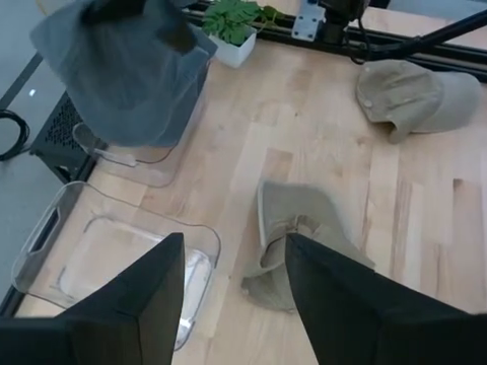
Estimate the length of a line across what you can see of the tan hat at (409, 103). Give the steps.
Actual size ≈ 21.0 cm
Endpoints: (356, 93), (470, 116)
Apparent size = √((470 − 356)² + (116 − 93)²) = 116 px
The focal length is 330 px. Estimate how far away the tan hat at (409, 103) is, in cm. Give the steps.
Depth = focal length × actual size / apparent size = 330 × 21.0 / 116 = 59.7 cm
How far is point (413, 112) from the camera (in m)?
0.58
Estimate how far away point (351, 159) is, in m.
0.60
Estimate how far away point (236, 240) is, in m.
0.54
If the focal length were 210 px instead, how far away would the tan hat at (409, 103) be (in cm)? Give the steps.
Depth = focal length × actual size / apparent size = 210 × 21.0 / 116 = 38.0 cm
